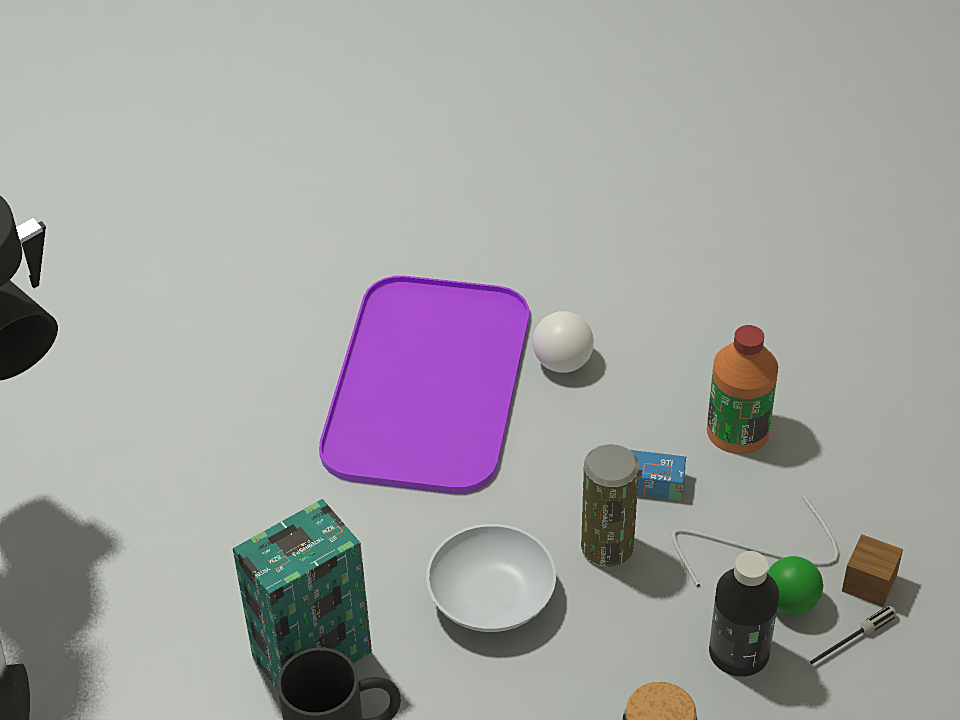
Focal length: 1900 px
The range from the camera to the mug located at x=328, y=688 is 1.8 meters.
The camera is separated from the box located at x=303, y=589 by 1.7 meters.
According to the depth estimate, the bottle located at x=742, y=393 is 1.9 meters from the camera.
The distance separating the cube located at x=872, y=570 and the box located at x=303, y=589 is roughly 0.6 meters.
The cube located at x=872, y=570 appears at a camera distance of 1.8 meters.
